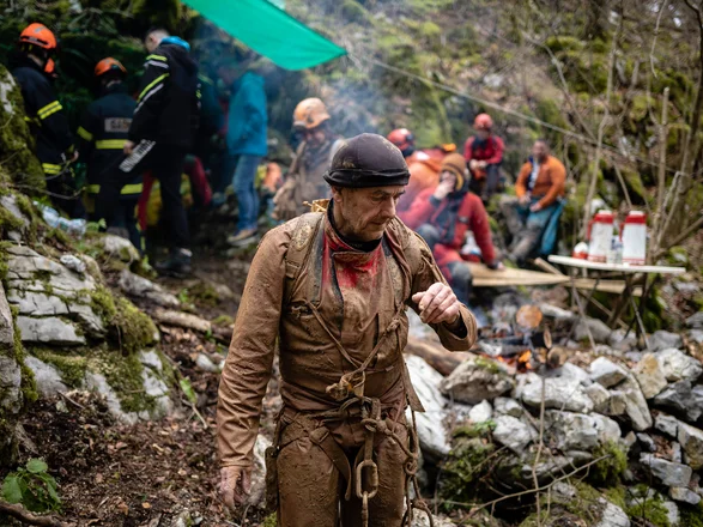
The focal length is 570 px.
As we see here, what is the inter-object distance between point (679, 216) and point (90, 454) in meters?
7.52

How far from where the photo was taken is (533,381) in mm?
5490

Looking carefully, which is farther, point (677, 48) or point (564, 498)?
point (677, 48)

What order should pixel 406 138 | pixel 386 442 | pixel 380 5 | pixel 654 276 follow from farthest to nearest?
pixel 380 5 → pixel 406 138 → pixel 654 276 → pixel 386 442

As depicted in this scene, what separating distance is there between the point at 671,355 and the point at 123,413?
17.7 feet

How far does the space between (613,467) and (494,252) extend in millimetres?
3885

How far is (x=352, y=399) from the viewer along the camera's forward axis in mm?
2413

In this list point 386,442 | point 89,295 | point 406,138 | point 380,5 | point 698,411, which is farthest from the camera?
point 380,5

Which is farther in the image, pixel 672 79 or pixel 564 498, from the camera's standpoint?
pixel 672 79

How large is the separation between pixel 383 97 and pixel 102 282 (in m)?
8.40

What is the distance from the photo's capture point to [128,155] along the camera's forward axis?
653cm

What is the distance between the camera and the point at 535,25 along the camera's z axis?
39.8ft

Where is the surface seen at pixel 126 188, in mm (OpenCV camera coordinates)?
(-2594, -863, 6620)

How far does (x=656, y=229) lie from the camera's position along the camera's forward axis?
7.27 m

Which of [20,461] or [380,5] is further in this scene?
[380,5]

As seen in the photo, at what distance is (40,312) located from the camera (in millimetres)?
3950

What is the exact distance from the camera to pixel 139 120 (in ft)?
20.6

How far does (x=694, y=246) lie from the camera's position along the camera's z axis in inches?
397

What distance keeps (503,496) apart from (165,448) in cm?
264

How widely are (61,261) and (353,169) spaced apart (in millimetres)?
3120

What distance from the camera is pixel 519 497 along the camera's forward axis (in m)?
4.65

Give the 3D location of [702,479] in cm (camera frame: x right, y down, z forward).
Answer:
(338, 208, 539)

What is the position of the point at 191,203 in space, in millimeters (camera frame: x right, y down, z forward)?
(-2373, -895, 8474)
